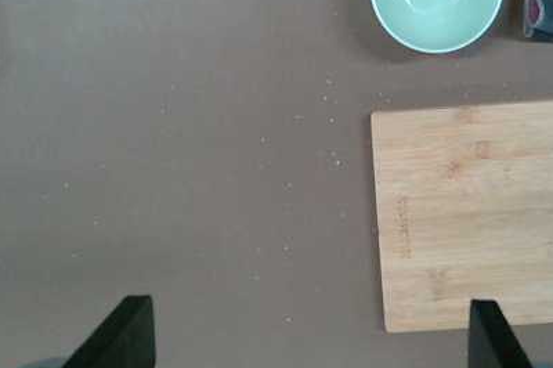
**Question:** Does aligning the hand with the cutting board @ (x=488, y=190) involve moving right?
**Answer:** Yes.

**Question:** Is the gripper going to be short of the cutting board @ (x=488, y=190) even after moving 82 cm in the direction it points?
**Answer:** No.

